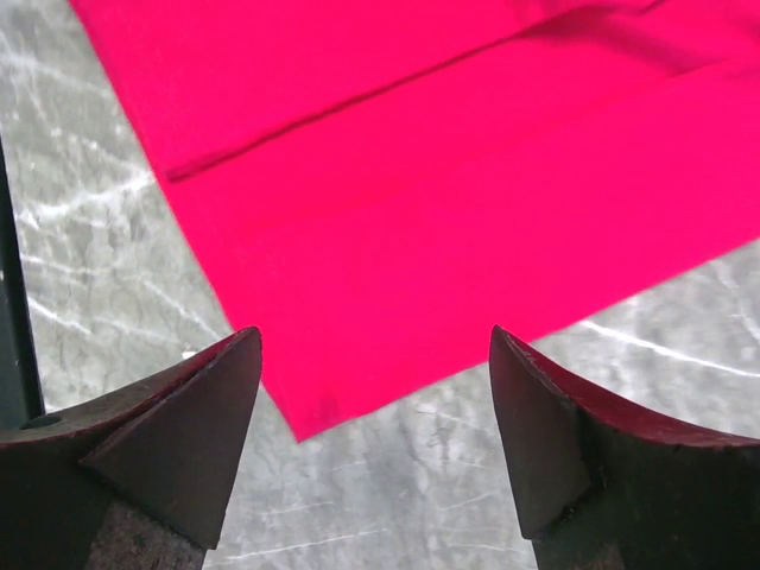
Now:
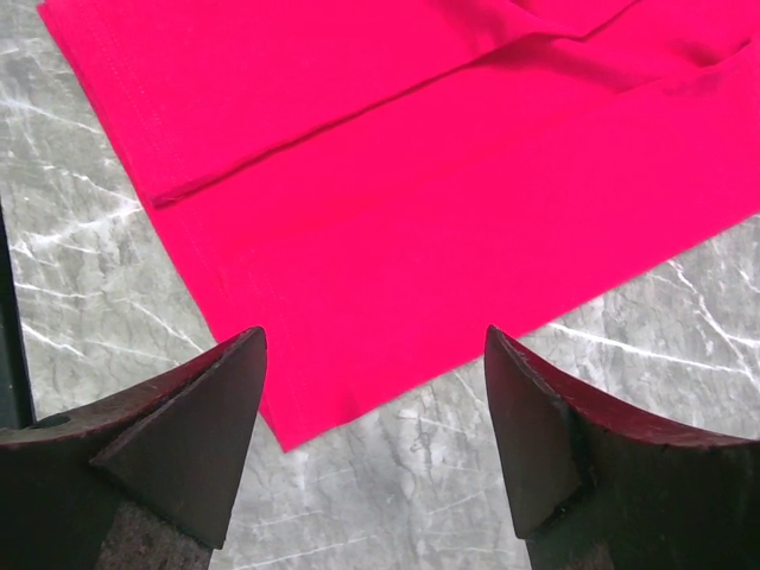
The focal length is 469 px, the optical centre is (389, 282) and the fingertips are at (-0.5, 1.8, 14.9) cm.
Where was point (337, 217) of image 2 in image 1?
[361, 199]
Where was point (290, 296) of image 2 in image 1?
[307, 281]
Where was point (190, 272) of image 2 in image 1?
[204, 250]
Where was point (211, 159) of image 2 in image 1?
[230, 131]
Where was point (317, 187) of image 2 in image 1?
[342, 165]
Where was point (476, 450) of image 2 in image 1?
[494, 448]
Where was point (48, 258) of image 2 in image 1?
[55, 230]
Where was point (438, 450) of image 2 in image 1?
[456, 446]
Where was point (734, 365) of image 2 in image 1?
out of view
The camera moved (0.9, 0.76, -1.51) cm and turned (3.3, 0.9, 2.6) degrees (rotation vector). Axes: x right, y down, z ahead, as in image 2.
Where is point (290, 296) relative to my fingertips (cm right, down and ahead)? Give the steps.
Same point in image 1: (307, 281)
Lens distortion: small
Without the rotation = (307, 281) rotated by (-3.3, -0.9, -2.6) degrees = (300, 312)
Parallax in y = 312 - 296 = 16 px
Pixels from centre = 312 - 282 = 30 px
Depth = (focal length × move down - pixels from centre × move ahead) / parallax = (469 × 0.76 - 30 × (-1.51)) / 16 = (356.44 - (-45.3)) / 16 = 401.74 / 16 = 25.1 cm
Right of the camera = (x - centre x) × depth / focal length = (290 - 389) × 25.1 / 469 = -5.3 cm
Down from the camera = (y - centre y) × depth / focal length = (296 - 282) × 25.1 / 469 = 0.7 cm
Offset = (right, down, depth) - fingertips = (-5.3, 0.7, 25.1) - (-0.5, 1.8, 14.9) = (-4.8, -1.1, 10.2) cm
If I closed now, would that point be between the fingertips? no
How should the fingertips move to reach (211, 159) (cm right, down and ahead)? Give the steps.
Same point in image 1: (230, 131)
Lens distortion: small
Without the rotation = (230, 131) rotated by (-3.3, -0.9, -2.6) degrees = (218, 167)
Parallax in y = 167 - 159 = 8 px, too small to triangulate
Depth ≈ 23.6 cm
Right of the camera = (x - centre x) × depth / focal length = (211 - 389) × 23.6 / 469 = -9.0 cm
Down from the camera = (y - centre y) × depth / focal length = (159 - 282) × 23.6 / 469 = -6.2 cm
Offset = (right, down, depth) - fingertips = (-9.0, -6.2, 23.6) - (-0.5, 1.8, 14.9) = (-8.5, -8.0, 8.7) cm
If I closed now, would that point be between the fingertips? no
